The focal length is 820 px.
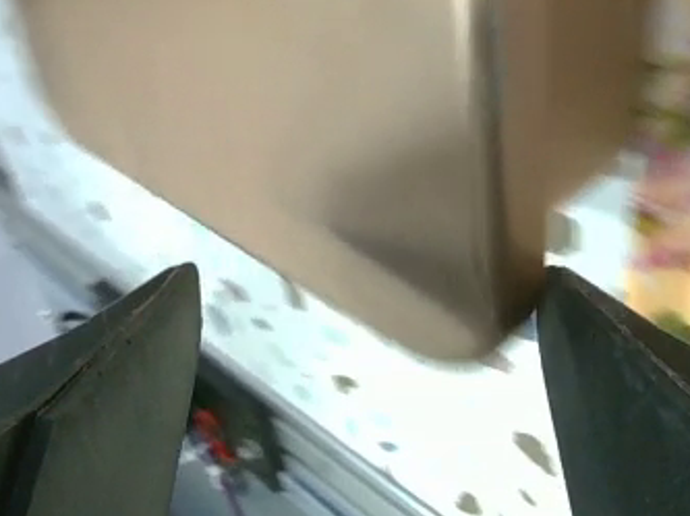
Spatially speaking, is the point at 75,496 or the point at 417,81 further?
the point at 417,81

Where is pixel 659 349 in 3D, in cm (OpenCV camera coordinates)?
(4.0, 1.1, 10.2)

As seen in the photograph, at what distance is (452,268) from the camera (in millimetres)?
137

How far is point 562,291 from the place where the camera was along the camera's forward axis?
133mm

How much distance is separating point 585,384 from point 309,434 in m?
0.32

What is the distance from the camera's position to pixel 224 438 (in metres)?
0.51

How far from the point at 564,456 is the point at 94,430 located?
75 mm

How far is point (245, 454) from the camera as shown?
490 millimetres

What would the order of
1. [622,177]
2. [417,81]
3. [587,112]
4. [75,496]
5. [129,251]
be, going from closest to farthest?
[75,496], [417,81], [587,112], [622,177], [129,251]

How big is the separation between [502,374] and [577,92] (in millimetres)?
155

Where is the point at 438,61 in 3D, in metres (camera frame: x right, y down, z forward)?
(0.013, -0.027, 0.111)

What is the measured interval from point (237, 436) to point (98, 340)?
1.299ft

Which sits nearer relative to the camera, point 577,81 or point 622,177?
point 577,81

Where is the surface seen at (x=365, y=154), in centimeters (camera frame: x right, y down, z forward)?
(0.3, -1.7, 13.3)

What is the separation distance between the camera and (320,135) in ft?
0.46

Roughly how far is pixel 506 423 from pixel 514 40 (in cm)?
20.1

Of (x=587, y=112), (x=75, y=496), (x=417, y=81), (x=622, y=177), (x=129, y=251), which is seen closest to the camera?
(x=75, y=496)

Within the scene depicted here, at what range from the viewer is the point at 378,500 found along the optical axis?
406 millimetres

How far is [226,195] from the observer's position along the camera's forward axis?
0.18 meters

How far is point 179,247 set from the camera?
44.1 centimetres

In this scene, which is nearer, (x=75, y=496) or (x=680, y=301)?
(x=75, y=496)

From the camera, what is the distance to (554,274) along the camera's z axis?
0.14 metres

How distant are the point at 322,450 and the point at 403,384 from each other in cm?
11.7
